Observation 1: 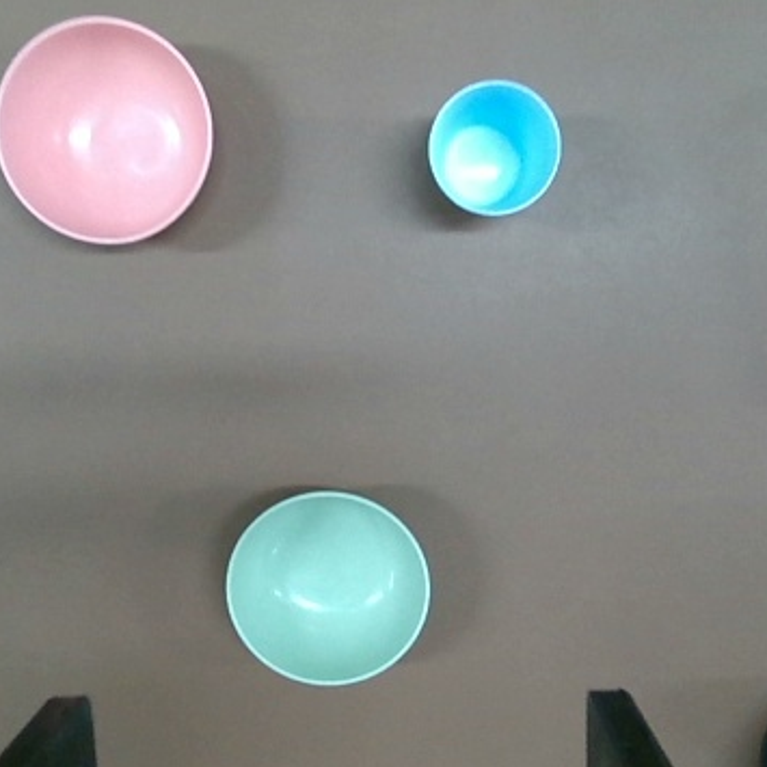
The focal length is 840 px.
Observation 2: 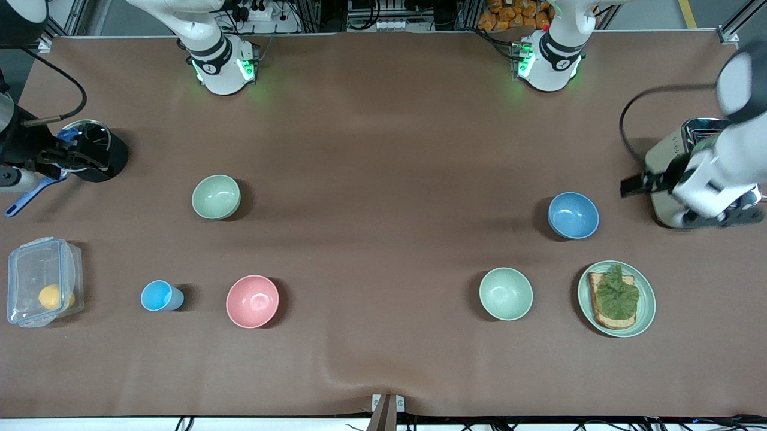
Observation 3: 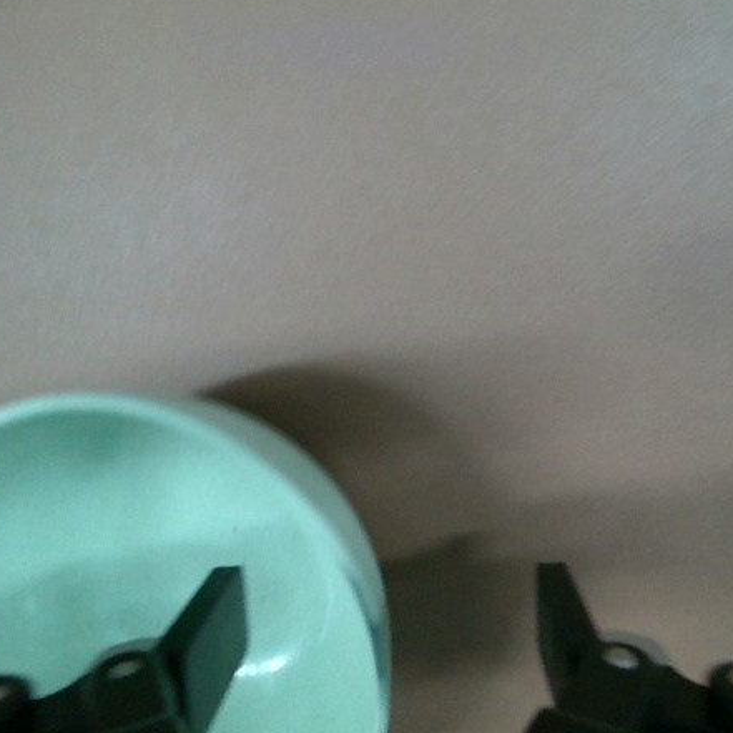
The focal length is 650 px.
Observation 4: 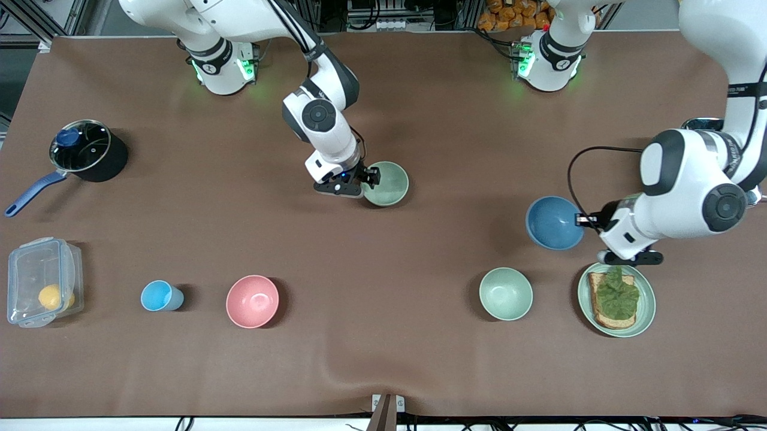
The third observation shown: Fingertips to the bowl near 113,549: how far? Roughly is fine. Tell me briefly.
Looks like 4 in.

